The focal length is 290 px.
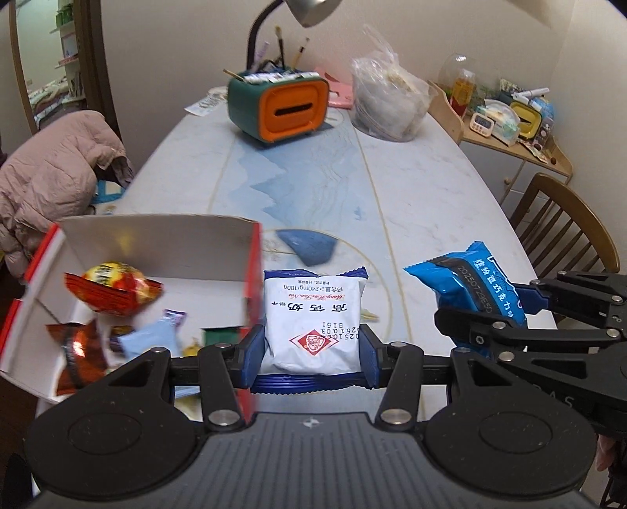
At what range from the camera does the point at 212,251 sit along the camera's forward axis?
0.329 meters

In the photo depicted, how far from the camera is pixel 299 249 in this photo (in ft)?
1.384

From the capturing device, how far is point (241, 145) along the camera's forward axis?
1.956ft

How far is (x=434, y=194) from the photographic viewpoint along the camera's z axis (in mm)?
551

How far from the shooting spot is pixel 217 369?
8.3 cm

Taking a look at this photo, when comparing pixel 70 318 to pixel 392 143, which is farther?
pixel 392 143

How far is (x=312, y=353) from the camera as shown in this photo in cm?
14.2

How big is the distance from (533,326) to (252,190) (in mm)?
536

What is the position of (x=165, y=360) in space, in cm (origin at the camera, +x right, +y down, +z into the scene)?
(-4.8, 3.3, 8.5)

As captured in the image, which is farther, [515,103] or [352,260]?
[515,103]

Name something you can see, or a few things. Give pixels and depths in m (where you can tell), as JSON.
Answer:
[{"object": "red-and-yellow packet", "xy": [114, 287], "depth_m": 0.255}, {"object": "white snack packet", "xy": [313, 317], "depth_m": 0.152}, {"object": "pale blue sachet", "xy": [146, 340]}]

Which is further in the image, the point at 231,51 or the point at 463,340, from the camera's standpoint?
the point at 231,51

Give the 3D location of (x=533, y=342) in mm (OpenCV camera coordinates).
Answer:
(101, 36, 100)

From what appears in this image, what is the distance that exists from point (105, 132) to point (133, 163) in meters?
0.375

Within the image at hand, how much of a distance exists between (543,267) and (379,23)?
104.0 centimetres

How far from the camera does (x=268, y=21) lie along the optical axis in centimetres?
73.5

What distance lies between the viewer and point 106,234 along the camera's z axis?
299 mm

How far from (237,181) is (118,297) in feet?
1.040
